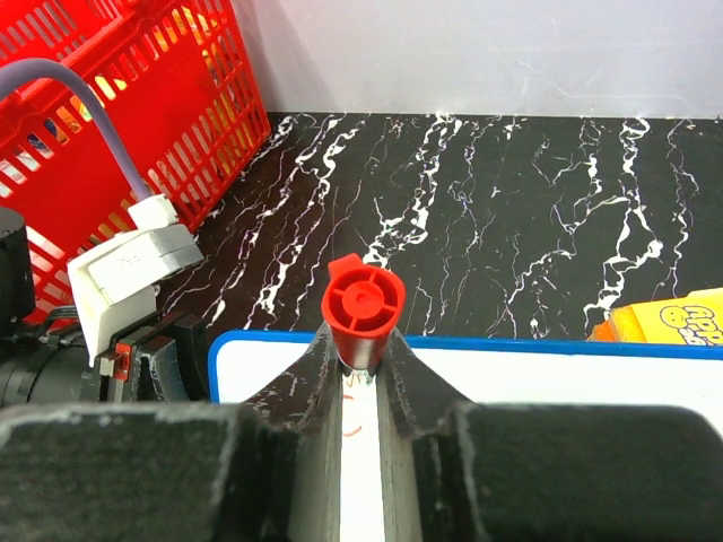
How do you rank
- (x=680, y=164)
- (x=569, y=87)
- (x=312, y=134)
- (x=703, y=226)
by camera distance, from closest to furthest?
(x=703, y=226), (x=680, y=164), (x=569, y=87), (x=312, y=134)

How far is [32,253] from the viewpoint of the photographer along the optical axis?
0.379 m

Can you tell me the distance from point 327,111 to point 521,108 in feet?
0.892

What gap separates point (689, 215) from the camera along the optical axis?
403mm

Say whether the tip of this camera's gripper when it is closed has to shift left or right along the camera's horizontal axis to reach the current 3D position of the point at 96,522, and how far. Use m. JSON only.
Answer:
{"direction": "left", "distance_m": 0.016}

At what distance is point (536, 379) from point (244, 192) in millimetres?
475

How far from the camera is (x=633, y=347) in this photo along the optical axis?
0.189 meters

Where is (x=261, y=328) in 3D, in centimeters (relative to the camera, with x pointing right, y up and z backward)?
(-10.6, -5.3, -44.8)

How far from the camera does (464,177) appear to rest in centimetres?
50.0

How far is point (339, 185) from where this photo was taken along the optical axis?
0.545 metres

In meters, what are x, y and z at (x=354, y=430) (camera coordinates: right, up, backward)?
(-0.006, -0.084, -0.238)

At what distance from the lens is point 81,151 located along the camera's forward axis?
1.282 feet

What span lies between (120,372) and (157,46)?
13.89 inches

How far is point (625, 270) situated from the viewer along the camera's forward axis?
15.24 inches

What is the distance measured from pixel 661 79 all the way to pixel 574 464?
55.2 centimetres

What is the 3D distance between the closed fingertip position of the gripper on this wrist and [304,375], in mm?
55

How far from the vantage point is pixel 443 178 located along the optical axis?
507 millimetres

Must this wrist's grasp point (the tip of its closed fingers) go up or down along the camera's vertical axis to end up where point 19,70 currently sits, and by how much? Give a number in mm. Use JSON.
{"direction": "up", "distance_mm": 99}

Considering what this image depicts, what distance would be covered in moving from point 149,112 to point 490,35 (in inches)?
14.41

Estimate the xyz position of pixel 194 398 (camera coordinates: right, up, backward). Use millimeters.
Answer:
(-103, -74, -265)

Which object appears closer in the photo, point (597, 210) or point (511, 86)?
point (597, 210)

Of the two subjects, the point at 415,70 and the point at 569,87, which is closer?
the point at 569,87

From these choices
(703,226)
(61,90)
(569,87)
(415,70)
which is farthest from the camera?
(415,70)

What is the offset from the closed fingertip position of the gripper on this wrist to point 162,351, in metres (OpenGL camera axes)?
(-0.103, -0.020, -0.077)

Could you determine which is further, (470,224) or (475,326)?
(470,224)

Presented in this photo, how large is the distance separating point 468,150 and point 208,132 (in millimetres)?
310

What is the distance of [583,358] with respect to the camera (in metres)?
0.196
